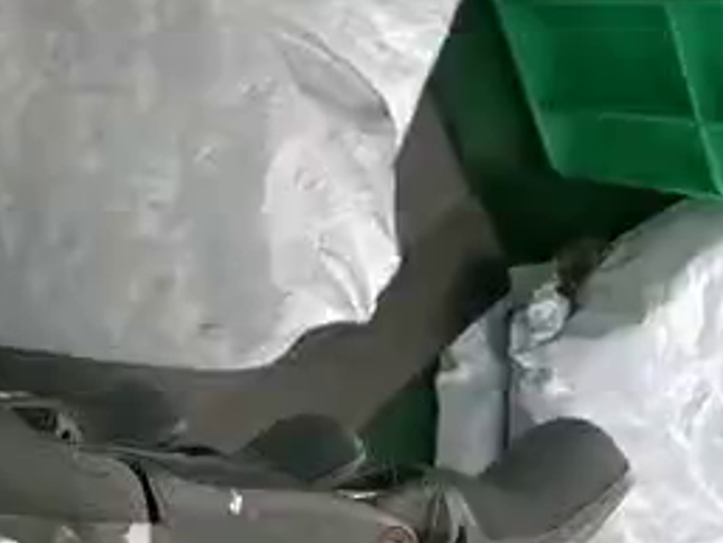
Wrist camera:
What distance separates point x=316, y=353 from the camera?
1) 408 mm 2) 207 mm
1) 408 mm
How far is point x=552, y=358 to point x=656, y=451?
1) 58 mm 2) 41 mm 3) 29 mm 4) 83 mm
1) 58 mm
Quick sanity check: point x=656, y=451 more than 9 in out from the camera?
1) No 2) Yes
2) Yes
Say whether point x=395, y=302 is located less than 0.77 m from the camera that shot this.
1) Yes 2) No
1) Yes
